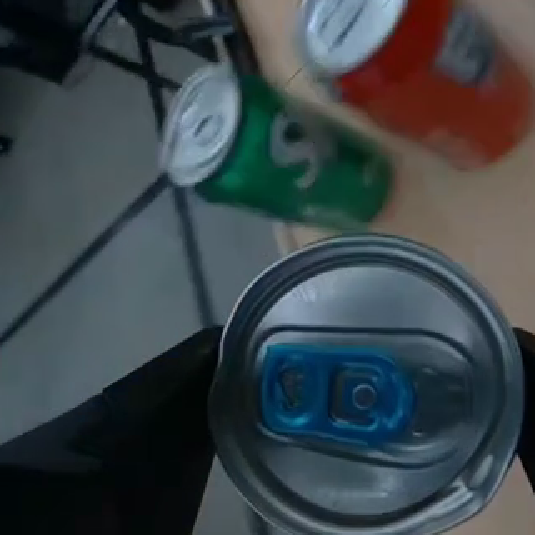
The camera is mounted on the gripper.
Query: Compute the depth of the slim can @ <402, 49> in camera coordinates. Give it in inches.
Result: 7.4 in
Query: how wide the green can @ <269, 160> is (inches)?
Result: 2.1 in
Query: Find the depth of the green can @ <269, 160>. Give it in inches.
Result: 9.4 in
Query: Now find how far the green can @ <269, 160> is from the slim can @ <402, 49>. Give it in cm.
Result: 7.8 cm
